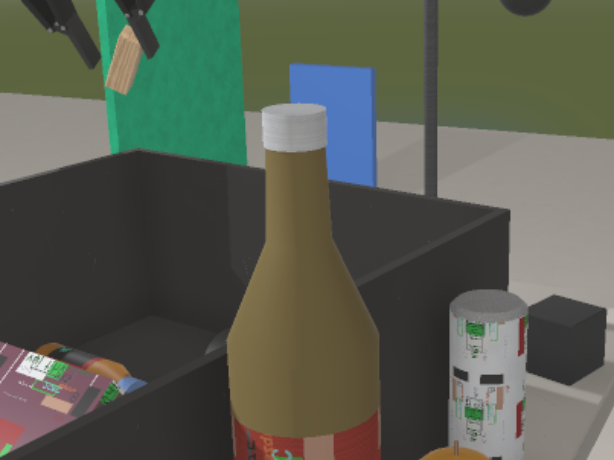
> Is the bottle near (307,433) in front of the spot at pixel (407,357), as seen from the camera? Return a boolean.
true
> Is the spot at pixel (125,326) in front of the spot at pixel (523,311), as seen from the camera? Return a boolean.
false
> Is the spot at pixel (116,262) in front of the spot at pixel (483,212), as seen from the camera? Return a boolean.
false
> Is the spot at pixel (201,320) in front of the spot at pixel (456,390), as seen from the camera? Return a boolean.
false
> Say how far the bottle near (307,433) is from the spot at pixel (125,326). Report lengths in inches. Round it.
22 inches
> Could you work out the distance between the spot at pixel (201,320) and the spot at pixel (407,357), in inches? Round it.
14 inches
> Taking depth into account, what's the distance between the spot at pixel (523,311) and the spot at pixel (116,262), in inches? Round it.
18 inches
